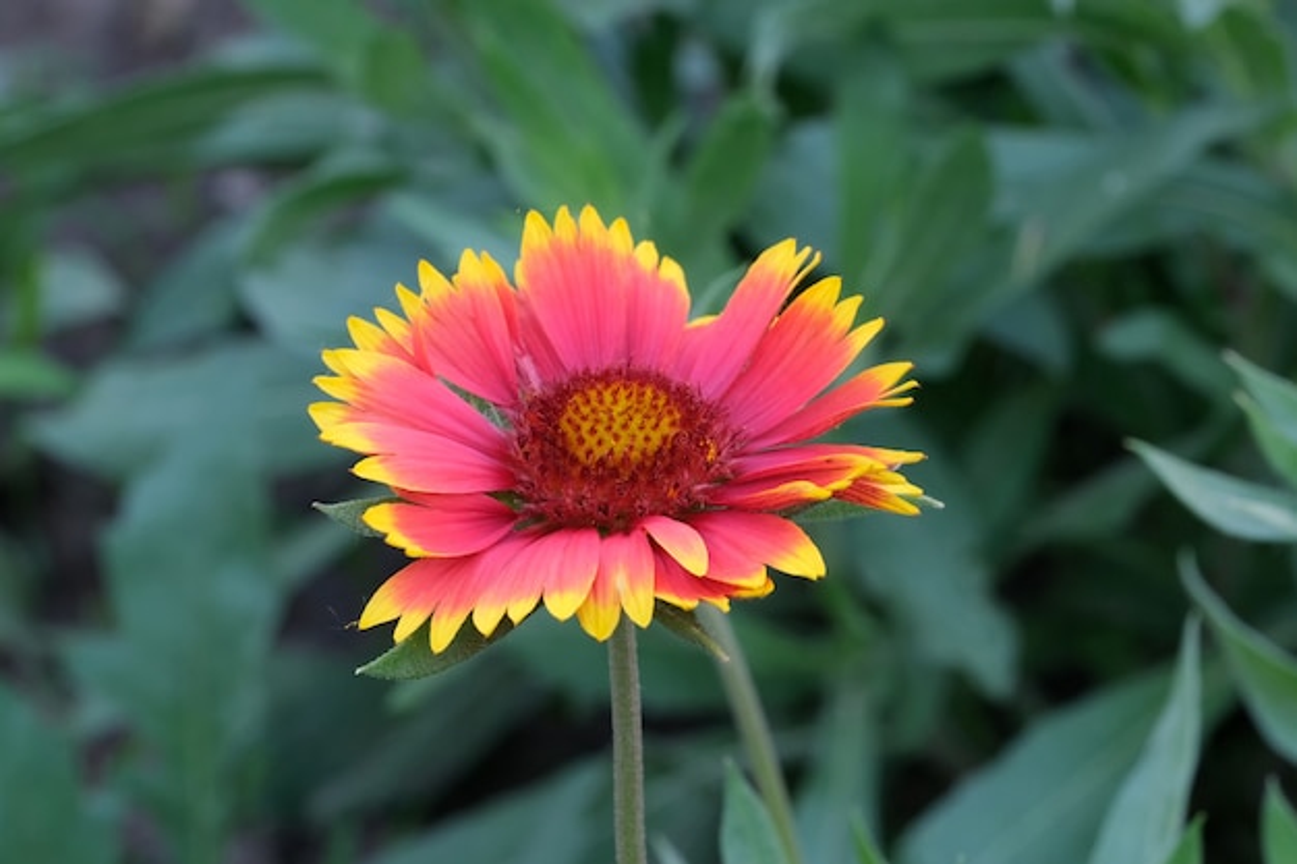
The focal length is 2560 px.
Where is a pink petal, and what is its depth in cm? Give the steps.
Pixel: (595, 297)
Edges: (521, 255), (676, 342)
Apparent size = sqrt((676 - 521)^2 + (342 - 255)^2) = 178 px
True size: about 2.2 cm
Depth = focal length * true size / apparent size = 2560 * 2.2 / 178 = 31.6 cm
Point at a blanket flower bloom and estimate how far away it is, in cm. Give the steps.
Pixel: (601, 432)
Edges: (324, 440), (908, 398)
Apparent size = sqrt((908 - 324)^2 + (440 - 398)^2) = 586 px
True size: about 6.9 cm
Depth = focal length * true size / apparent size = 2560 * 6.9 / 586 = 30.1 cm
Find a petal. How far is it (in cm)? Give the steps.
Pixel: (400, 398)
Edges: (318, 378), (500, 432)
Apparent size = sqrt((500 - 318)^2 + (432 - 378)^2) = 190 px
True size: about 2.2 cm
Depth = focal length * true size / apparent size = 2560 * 2.2 / 190 = 29.6 cm
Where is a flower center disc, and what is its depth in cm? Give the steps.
Pixel: (616, 450)
Edges: (516, 461), (730, 436)
Apparent size = sqrt((730 - 516)^2 + (461 - 436)^2) = 215 px
True size: about 2.6 cm
Depth = focal length * true size / apparent size = 2560 * 2.6 / 215 = 31.0 cm
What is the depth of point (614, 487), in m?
0.304
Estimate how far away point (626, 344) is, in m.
0.323
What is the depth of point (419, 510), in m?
0.283
